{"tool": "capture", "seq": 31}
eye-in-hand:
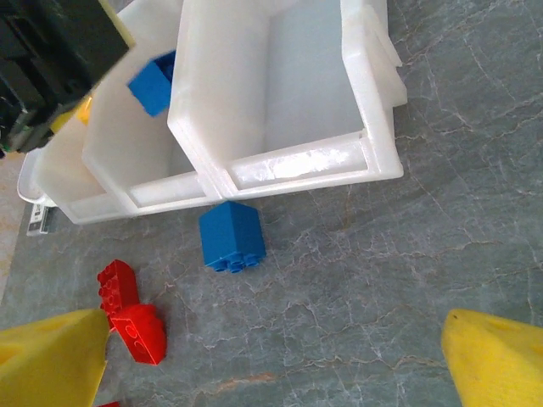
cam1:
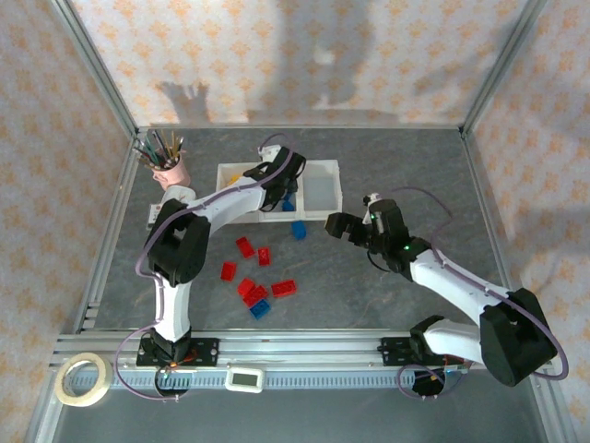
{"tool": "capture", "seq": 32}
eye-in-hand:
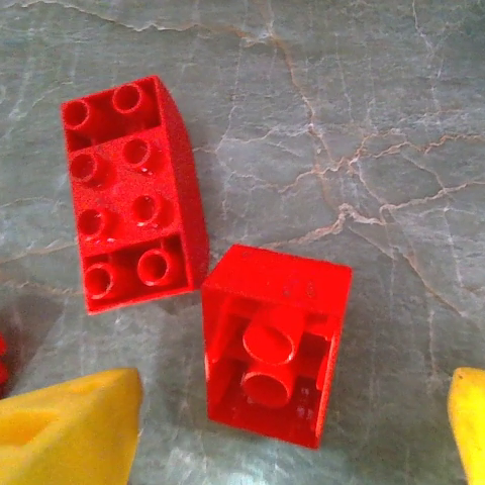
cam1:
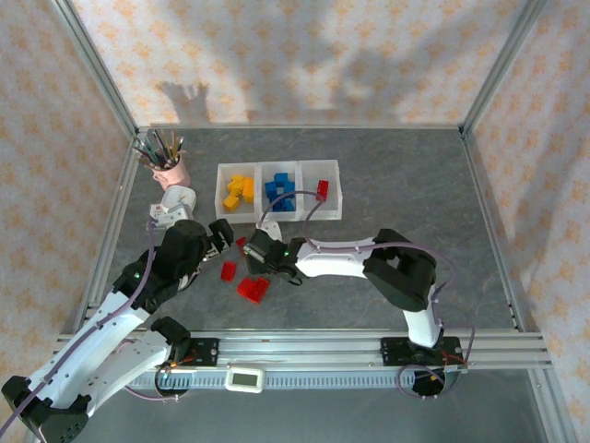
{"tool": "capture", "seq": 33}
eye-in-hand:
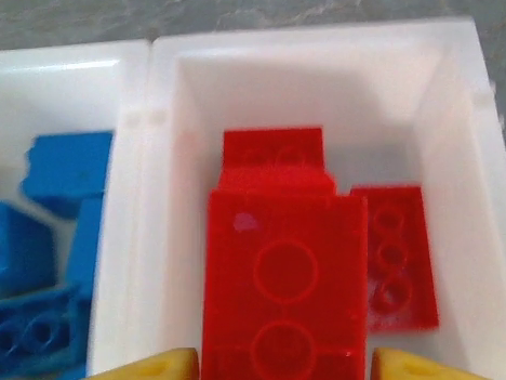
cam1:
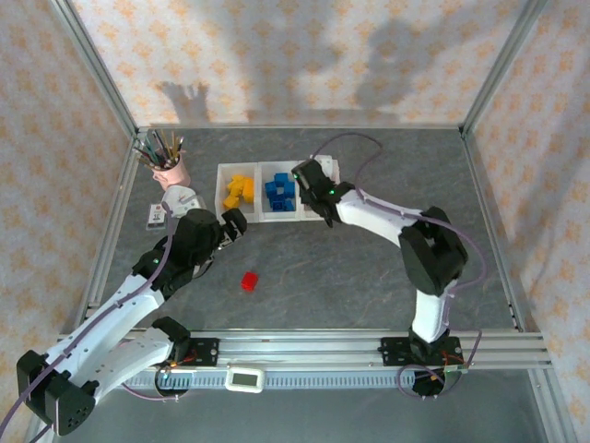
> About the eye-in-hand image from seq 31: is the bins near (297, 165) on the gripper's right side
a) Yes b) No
a)
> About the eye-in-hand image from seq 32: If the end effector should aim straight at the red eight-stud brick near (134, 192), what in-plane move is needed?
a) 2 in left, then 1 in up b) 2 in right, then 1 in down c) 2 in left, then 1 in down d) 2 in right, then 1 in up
a)
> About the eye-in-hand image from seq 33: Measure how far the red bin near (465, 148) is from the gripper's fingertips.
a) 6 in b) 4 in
b)
